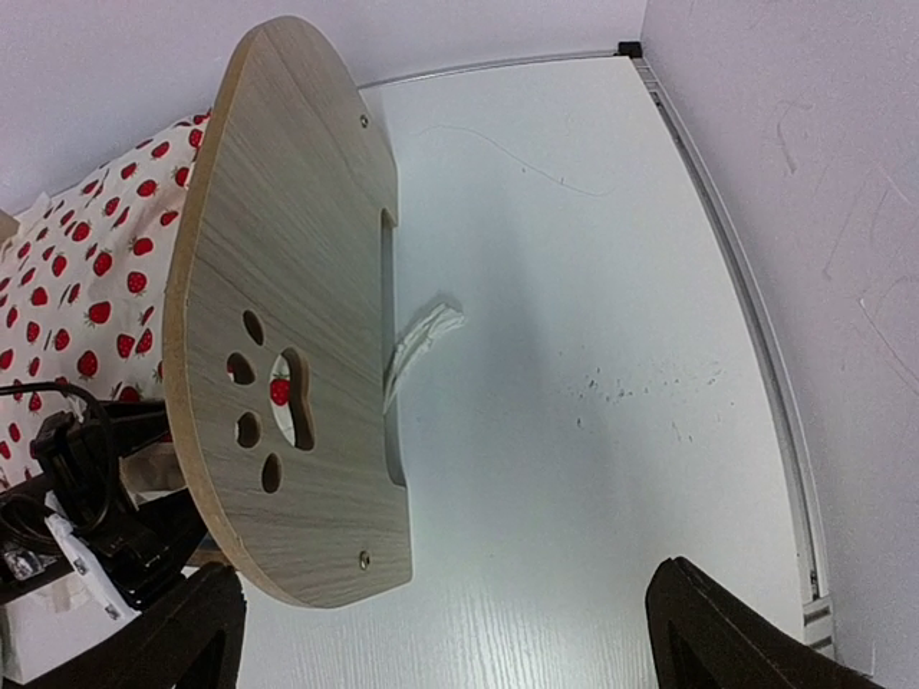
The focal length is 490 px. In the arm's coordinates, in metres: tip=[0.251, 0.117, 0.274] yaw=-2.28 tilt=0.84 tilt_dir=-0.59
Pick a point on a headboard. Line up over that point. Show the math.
Headboard: at (287, 287)
Going straight down, the gripper lands at: (497, 546)
Offset right in the picture ≈ -0.089 m
Offset up in the picture ≈ 0.129 m
Picture right, in the arm's axes = (cos(yaw), sin(yaw)) = (cos(-2.28), sin(-2.28)) = (-0.651, -0.759)
Picture up, in the arm's axes = (-sin(yaw), cos(yaw)) = (0.759, -0.651)
Move = offset right * picture right + offset up * picture up = -0.089 * (-0.651, -0.759) + 0.129 * (0.759, -0.651) = (0.156, -0.016) m
New position = tip + move = (0.251, 0.117) + (0.156, -0.016) = (0.407, 0.101) m
Distance to move = sqrt(0.156^2 + (-0.016)^2) = 0.157 m
Lined up before the move (within 0.02 m)? 0.157 >= 0.02, so no
